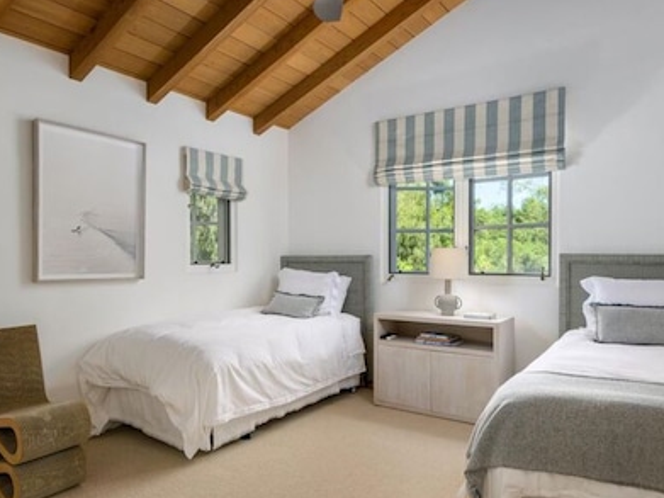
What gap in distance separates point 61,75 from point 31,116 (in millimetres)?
394

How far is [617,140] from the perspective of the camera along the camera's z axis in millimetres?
3620

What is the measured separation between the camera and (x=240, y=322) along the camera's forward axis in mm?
3800

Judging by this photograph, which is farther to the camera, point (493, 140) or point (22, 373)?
point (493, 140)

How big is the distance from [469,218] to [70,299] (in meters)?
3.21

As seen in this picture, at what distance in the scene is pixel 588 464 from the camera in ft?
5.70

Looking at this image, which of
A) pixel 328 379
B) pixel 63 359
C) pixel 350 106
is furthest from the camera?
pixel 350 106

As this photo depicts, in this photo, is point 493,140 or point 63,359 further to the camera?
point 493,140

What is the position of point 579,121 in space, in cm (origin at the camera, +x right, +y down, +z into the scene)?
(184, -94, 375)

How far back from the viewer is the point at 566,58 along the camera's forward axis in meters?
3.83

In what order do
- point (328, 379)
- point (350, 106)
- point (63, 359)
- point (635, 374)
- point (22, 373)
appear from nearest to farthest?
1. point (635, 374)
2. point (22, 373)
3. point (63, 359)
4. point (328, 379)
5. point (350, 106)

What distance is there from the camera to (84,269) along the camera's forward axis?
3370 mm

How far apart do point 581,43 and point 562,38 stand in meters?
0.15

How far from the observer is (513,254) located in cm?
405

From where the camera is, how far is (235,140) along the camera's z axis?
4.72 m

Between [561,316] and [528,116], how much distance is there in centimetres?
156

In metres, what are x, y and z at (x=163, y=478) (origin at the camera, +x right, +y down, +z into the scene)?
(-0.96, 1.31, 2.70)

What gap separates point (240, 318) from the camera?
3.96 metres

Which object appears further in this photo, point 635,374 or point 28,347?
point 28,347

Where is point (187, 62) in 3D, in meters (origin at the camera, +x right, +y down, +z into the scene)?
(-1.07, -1.37, 3.62)

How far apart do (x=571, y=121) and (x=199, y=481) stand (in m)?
3.57

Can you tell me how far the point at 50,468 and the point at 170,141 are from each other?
2.62 metres

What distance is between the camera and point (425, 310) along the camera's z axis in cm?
440
